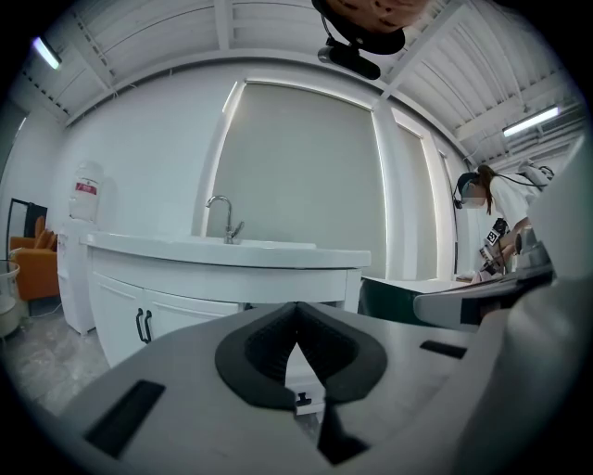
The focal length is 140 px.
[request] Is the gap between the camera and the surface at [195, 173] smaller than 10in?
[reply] No.
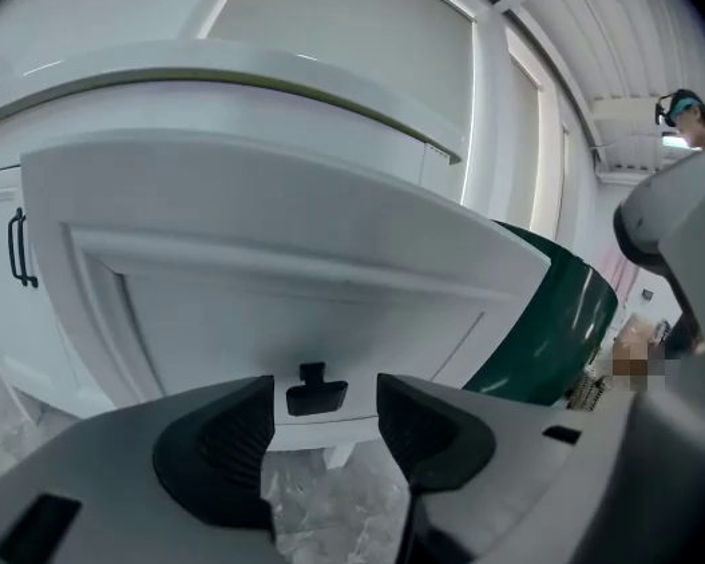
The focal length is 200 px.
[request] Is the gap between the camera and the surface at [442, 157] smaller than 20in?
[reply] Yes.
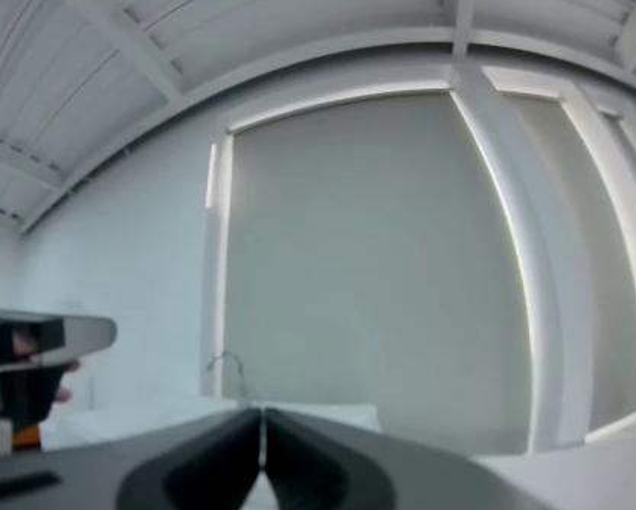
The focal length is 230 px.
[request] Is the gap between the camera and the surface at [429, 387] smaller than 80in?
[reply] Yes.
